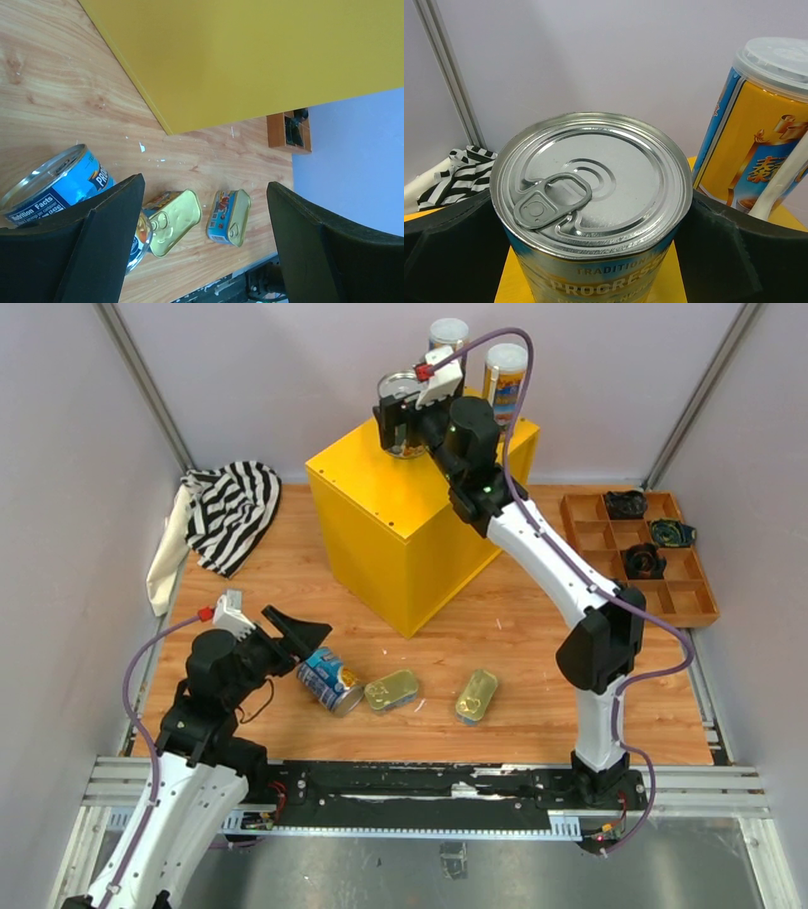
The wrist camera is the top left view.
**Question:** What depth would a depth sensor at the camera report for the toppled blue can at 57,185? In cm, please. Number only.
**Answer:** 18.5

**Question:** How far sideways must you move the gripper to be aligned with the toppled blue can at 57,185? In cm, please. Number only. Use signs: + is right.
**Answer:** -11.2

